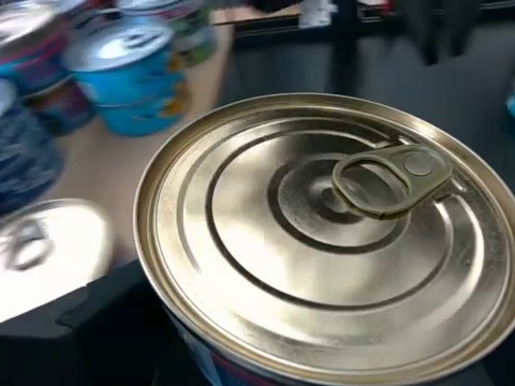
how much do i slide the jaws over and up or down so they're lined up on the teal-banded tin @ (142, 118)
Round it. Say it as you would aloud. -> Left by thirteen centimetres / up by two centimetres.
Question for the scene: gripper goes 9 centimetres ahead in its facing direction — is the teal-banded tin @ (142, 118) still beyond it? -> Yes.
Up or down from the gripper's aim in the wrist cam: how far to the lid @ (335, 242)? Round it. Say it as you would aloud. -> Up by two centimetres.
